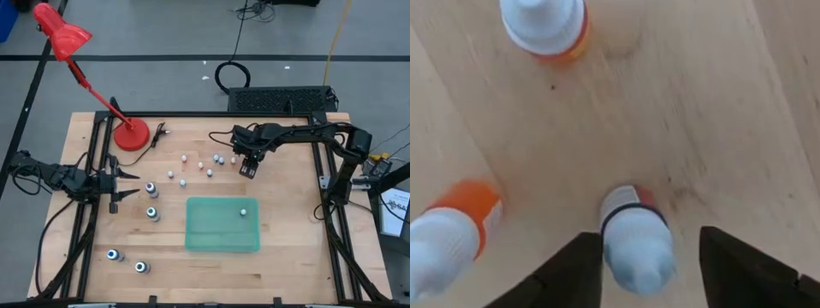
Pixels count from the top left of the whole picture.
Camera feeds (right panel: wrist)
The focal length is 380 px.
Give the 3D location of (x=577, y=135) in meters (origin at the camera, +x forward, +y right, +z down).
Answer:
(0.115, -0.011, -0.005)

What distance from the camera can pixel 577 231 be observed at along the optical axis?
0.393 feet

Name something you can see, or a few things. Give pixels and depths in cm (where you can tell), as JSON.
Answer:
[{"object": "orange-banded bottle", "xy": [543, 10], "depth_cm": 6.9}, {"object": "dark band", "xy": [634, 208]}]

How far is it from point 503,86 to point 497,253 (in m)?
0.052

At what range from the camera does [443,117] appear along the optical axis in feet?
0.372

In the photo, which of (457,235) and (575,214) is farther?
(575,214)

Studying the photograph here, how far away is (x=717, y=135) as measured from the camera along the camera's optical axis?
117mm

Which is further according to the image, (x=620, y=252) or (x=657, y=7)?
(x=657, y=7)

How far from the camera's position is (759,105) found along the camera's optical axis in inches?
4.54

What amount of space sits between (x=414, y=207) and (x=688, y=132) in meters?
0.088

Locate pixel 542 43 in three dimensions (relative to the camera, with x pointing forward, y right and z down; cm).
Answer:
(7.8, -1.5, -2.2)

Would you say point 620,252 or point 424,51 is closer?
point 620,252

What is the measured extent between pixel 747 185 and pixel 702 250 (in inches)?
1.18

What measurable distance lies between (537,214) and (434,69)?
5.2 centimetres

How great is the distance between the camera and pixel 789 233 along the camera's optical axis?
0.401 ft

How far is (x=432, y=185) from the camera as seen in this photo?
116 millimetres

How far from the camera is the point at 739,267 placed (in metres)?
0.078

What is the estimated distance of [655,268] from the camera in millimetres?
81
